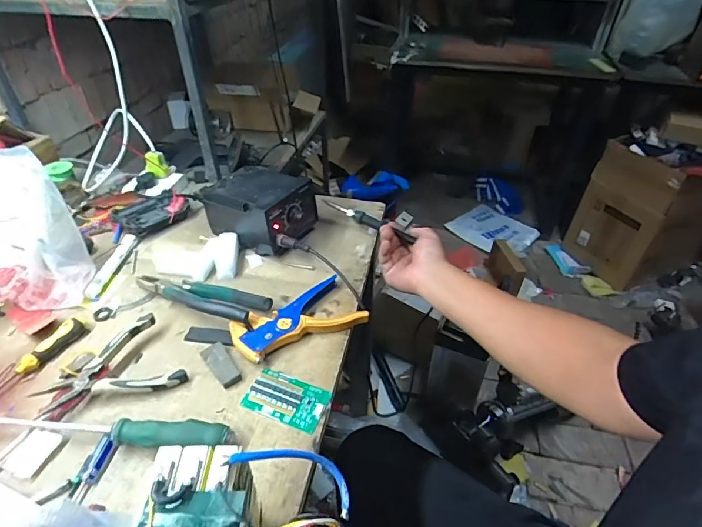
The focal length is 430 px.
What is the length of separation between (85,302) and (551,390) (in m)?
0.60

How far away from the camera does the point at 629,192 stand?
1472mm

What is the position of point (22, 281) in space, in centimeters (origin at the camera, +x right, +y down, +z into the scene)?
(-43.0, 2.3, 56.6)

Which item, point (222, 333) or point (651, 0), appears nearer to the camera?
point (222, 333)

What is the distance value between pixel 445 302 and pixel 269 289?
0.24 metres

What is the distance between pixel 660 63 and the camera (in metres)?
1.44

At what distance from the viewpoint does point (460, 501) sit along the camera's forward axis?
551 mm

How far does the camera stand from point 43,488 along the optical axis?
0.41 m

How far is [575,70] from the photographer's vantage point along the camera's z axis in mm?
1443

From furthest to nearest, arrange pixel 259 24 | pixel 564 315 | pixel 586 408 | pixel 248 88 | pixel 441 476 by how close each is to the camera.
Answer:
pixel 259 24
pixel 248 88
pixel 441 476
pixel 564 315
pixel 586 408

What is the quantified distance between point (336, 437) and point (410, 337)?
0.38 meters

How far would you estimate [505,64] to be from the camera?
1.44m

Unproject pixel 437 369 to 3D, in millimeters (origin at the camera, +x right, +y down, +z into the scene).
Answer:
(229, 282, 1146)

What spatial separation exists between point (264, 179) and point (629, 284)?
4.990 ft

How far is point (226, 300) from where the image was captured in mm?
588

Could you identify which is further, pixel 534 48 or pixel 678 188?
pixel 534 48

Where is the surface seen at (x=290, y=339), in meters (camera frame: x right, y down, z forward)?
(-0.074, 0.093, 0.531)

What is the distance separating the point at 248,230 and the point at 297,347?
21.2cm

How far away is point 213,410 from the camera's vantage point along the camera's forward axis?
0.47 metres

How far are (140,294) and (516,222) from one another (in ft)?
5.44

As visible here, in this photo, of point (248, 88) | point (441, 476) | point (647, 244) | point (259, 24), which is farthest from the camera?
point (259, 24)

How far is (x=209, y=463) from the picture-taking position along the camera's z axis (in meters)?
0.30

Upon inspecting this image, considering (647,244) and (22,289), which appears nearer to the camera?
(22,289)
